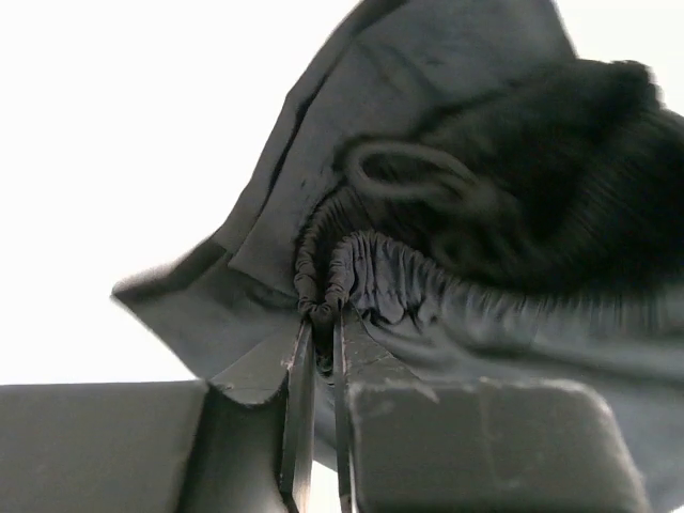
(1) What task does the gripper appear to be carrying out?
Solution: The gripper appears to be grasping and handling a dark garment.
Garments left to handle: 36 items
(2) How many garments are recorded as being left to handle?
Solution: 36 items
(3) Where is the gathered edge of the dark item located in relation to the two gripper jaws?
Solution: The gathered edge is at the tips of the two gripper jaws, partly between them.
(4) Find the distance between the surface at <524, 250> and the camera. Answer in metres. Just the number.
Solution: 0.171
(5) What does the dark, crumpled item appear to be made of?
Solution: It appears to be made of soft woven fabric.
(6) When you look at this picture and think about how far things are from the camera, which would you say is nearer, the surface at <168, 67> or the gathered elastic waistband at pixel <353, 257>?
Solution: surface at <168, 67>
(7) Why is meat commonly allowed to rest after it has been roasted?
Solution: Resting allows the meat to retain more of its juices when it is carved.
